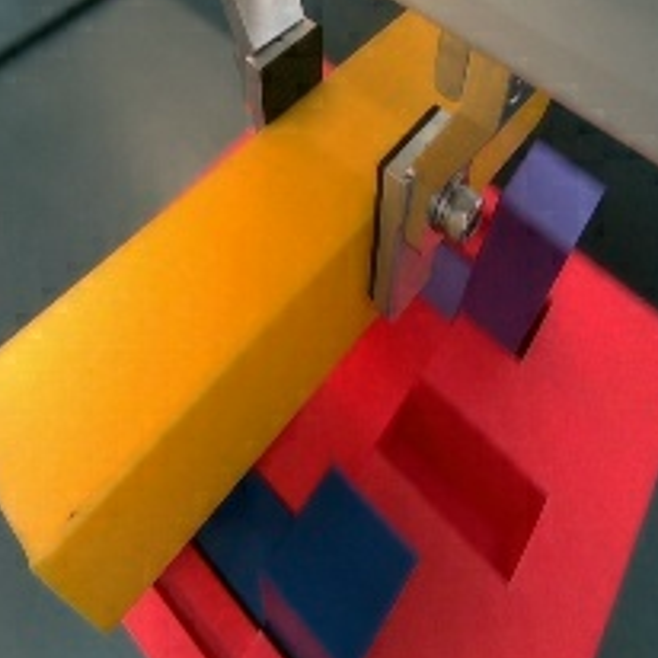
(1) Do you think the spot at column 301, row 547 or the spot at column 535, row 432 is closer to the camera?
Solution: The spot at column 301, row 547.
(2) Assess if the spot at column 305, row 541 is at a larger distance from the camera than the spot at column 420, row 359.
Solution: No.
(3) Camera distance of the spot at column 231, row 97?
Solution: 36.7 cm.
